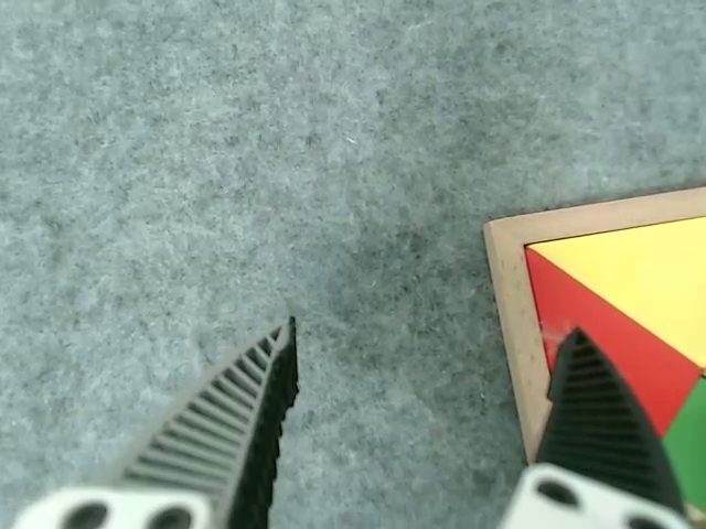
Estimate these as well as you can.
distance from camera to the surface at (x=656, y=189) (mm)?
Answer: 166
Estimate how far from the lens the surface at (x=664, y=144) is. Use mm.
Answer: 167
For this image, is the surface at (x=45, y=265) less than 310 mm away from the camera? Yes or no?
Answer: Yes
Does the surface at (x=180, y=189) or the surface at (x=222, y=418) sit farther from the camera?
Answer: surface at (x=180, y=189)
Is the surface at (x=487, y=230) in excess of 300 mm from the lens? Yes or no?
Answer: No
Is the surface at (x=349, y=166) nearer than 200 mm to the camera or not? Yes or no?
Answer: Yes
